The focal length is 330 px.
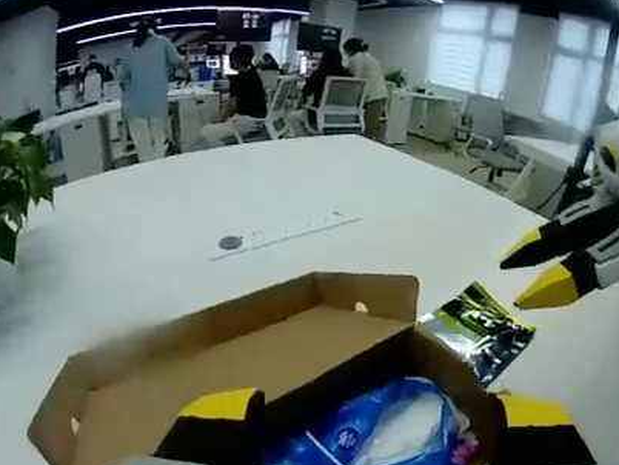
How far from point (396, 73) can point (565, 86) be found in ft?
7.638

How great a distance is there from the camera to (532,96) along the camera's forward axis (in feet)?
10.821

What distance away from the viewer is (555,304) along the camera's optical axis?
17.8cm

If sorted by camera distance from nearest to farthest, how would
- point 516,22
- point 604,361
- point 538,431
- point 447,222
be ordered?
point 538,431, point 604,361, point 447,222, point 516,22

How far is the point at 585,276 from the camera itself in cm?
16.2

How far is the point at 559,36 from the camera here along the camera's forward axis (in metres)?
2.700

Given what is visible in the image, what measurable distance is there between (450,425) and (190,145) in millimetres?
3063

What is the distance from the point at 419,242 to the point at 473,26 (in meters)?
5.001

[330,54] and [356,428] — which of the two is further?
[330,54]

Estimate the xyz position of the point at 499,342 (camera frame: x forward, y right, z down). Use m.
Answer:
(0.323, 0.222, 0.133)

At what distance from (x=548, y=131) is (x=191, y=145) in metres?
4.167

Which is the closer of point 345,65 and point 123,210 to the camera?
point 123,210

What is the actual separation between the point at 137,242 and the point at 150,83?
89.74 inches

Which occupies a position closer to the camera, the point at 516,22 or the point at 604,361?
the point at 604,361

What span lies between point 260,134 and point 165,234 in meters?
2.168

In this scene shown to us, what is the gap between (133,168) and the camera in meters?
0.841

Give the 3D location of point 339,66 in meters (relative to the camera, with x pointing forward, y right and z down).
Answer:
(2.794, 0.219, -1.568)

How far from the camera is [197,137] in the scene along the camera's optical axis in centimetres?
282.1

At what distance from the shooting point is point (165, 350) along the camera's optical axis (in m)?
0.287

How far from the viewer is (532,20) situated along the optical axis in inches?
116.36

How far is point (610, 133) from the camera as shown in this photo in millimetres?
149

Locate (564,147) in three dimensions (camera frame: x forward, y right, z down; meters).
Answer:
(1.924, 1.971, -0.724)

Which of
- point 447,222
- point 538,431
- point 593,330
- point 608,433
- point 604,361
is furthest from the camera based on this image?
point 447,222
